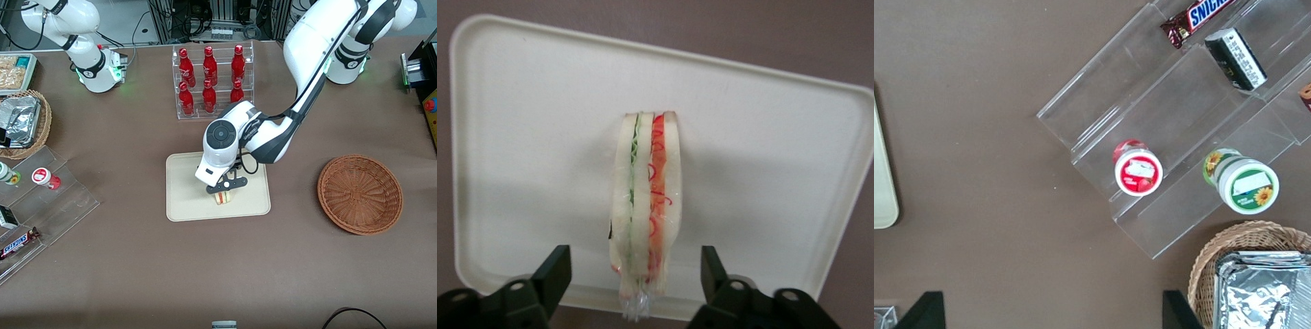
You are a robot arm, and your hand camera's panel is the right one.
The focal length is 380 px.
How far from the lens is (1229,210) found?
2.101 feet

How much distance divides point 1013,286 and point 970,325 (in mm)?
115

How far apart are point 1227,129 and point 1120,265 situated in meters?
0.285

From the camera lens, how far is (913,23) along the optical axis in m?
0.550

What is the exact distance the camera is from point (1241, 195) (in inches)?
14.95

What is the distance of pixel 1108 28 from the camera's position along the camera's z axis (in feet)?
1.822

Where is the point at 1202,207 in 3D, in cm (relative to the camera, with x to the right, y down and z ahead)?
(16.4, 6.5, 57.5)

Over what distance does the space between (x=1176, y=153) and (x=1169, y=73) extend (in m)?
0.125

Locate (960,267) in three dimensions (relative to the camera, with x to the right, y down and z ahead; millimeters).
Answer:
(-230, 179, 658)

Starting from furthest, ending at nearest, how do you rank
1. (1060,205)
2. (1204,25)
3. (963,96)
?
(1060,205), (963,96), (1204,25)

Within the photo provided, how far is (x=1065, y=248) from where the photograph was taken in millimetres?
648

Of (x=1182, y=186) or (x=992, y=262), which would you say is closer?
(x=1182, y=186)

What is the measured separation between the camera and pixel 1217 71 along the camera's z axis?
22.63 inches

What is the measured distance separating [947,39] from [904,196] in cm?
26.3

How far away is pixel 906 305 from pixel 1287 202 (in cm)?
67.5

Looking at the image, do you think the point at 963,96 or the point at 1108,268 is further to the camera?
the point at 1108,268

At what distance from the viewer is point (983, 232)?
64.1 cm

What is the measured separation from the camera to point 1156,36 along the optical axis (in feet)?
1.830

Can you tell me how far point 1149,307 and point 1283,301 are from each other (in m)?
0.213

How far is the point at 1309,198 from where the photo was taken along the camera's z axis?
63.0 cm

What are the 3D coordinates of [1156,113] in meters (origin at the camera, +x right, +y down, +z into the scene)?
(0.098, -0.079, 0.592)

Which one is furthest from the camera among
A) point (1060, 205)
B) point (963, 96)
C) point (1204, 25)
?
point (1060, 205)
